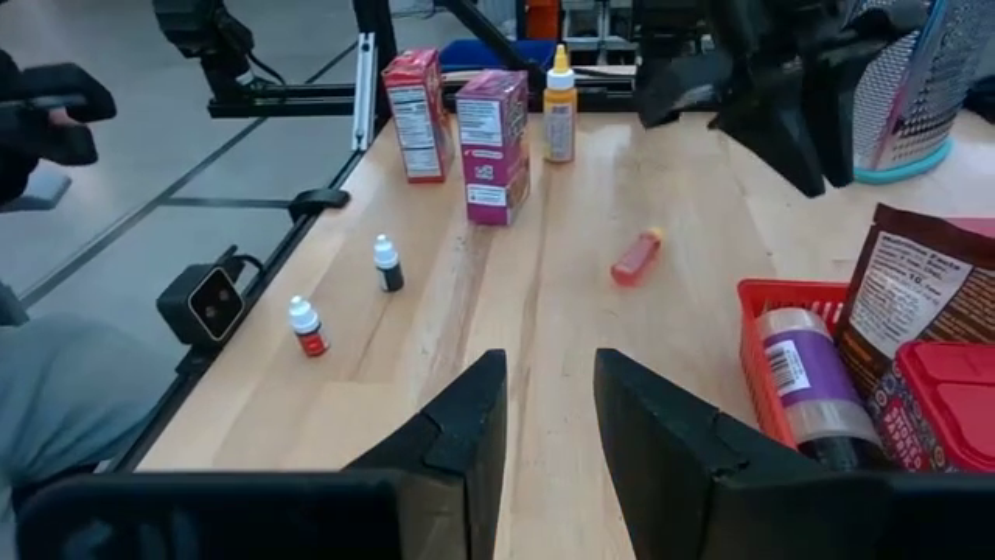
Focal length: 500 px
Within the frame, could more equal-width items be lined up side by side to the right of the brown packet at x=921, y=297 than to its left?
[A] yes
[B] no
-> [B]
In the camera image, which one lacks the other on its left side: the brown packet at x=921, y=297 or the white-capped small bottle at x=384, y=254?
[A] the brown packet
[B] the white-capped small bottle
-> [B]
